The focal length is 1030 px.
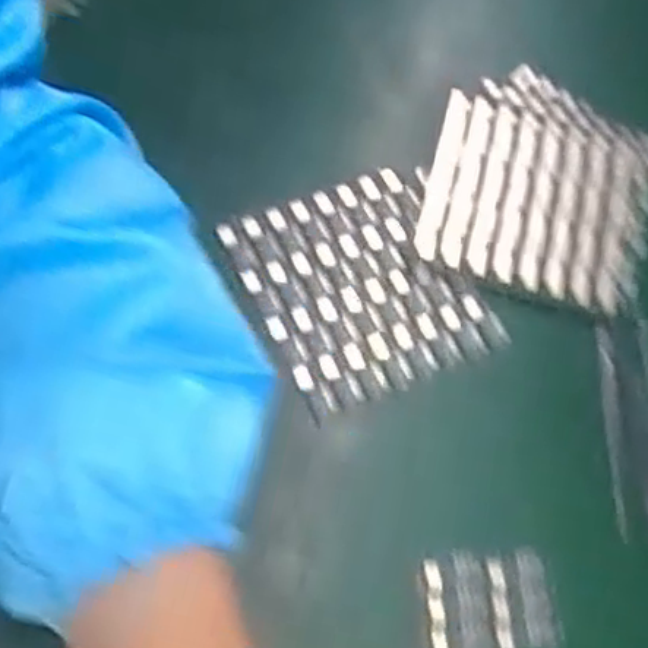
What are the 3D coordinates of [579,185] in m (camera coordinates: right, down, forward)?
(0.124, -0.067, 0.489)

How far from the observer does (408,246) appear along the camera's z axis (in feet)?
1.524

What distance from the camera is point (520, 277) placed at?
456 millimetres

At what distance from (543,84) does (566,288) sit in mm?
123

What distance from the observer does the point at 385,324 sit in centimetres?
44.7

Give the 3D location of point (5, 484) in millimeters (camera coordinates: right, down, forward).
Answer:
(-87, 44, 284)

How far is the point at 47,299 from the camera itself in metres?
0.319

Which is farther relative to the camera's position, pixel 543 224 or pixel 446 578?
pixel 543 224

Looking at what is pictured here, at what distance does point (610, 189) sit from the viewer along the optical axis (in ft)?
1.609

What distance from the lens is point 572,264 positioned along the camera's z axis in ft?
1.536

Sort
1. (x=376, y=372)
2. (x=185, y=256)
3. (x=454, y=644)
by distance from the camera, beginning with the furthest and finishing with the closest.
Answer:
(x=376, y=372)
(x=454, y=644)
(x=185, y=256)

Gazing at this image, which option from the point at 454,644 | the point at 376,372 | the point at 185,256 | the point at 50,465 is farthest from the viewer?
the point at 376,372

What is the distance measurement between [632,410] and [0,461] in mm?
267

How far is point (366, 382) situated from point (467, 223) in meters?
0.098

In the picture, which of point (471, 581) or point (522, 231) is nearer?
point (471, 581)

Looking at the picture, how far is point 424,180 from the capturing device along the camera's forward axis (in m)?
0.487

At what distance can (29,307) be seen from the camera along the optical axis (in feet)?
1.047

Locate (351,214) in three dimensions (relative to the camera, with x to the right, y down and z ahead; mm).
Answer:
(13, -51, 470)

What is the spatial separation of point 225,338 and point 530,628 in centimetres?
16.5

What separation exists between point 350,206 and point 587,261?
112 millimetres

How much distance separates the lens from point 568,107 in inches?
20.18

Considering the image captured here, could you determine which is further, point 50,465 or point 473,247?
point 473,247
